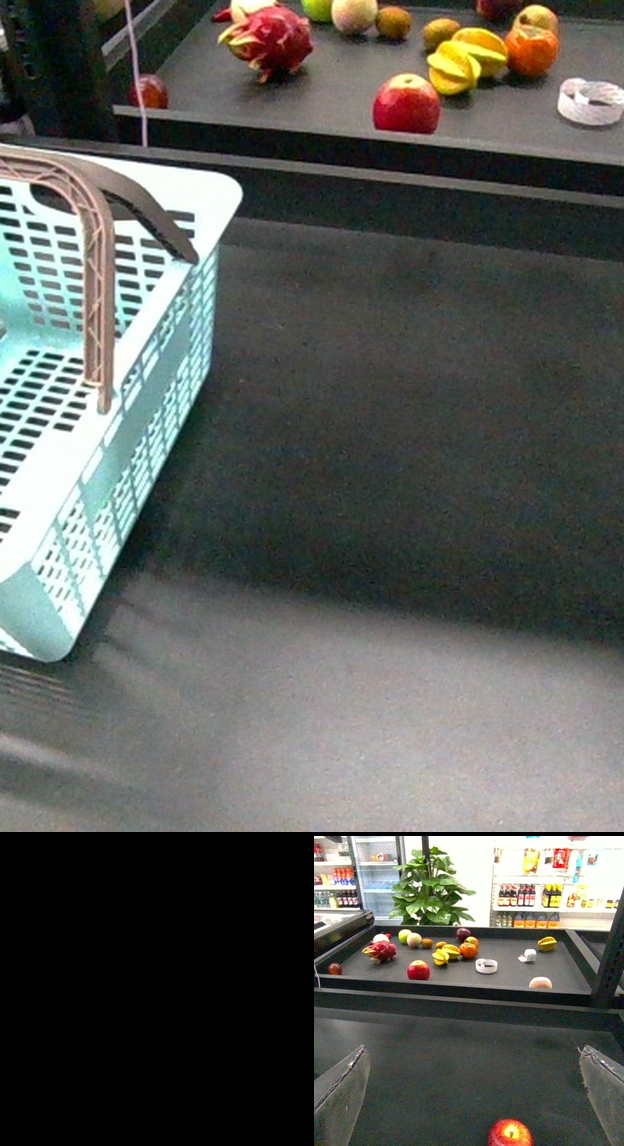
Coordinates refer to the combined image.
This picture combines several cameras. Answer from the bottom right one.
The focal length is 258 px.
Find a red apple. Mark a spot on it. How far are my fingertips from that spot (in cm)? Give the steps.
Where the fingertips would meet: at (468, 1052), depth ≈ 10.0 cm
Red apple: at (510, 1134), depth ≈ 45.4 cm
Ahead = object depth - fingertip depth = 45.4 - 10.0 = 35.4 cm
Right of the fingertips ≈ 10.3 cm
Down from the fingertips ≈ 22.6 cm
Straight-line distance = sqrt(ahead^2 + right^2 + down^2) = sqrt(35.4^2 + 10.3^2 + 22.6^2) = 43.2 cm
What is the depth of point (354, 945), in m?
1.413
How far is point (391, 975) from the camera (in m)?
1.149
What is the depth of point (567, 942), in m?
1.378
